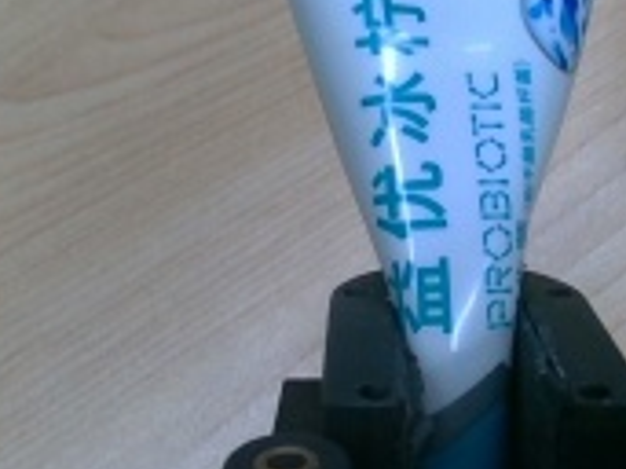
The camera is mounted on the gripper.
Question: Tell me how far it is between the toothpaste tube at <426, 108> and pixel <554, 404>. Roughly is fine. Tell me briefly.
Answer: Roughly 0.03 m in a straight line.

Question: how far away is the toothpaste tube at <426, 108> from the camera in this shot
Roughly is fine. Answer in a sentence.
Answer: That's 0.08 m.

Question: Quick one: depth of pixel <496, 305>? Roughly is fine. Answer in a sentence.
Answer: Pixel <496, 305> sits about 0.09 m away.

